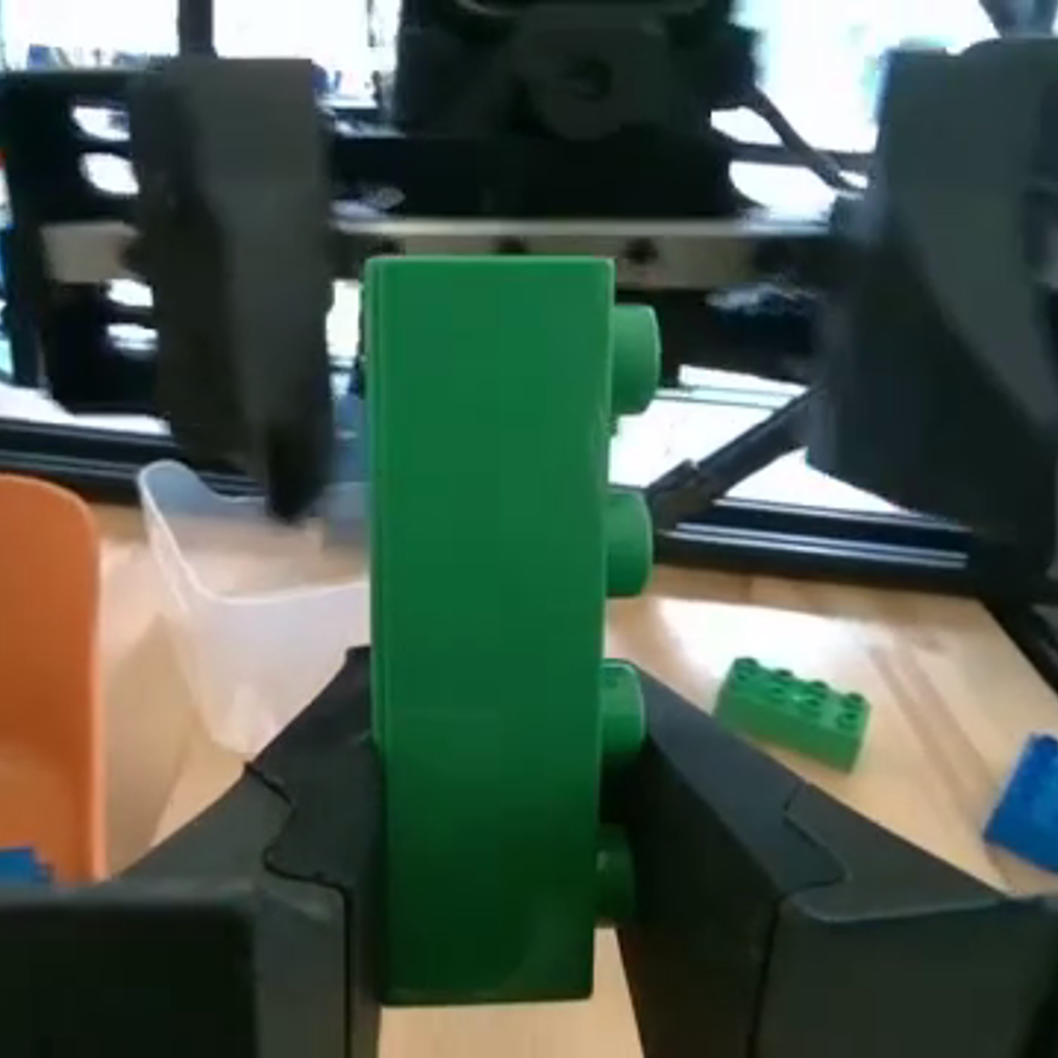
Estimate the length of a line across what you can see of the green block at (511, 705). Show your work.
Actual span ≈ 6.5 cm
Opposite edges: (511, 260), (511, 1000)
Apparent span = 1000 − 260 = 740 px
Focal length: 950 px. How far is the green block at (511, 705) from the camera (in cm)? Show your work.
Distance = focal length × actual span / apparent span = 950 × 6.5 / 740 = 8.3 cm
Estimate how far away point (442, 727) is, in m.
0.082
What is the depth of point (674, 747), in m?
0.080
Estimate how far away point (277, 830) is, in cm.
6.6
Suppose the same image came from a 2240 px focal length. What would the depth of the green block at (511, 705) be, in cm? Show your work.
Distance = focal length × actual span / apparent span = 2240 × 6.5 / 740 = 19.7 cm
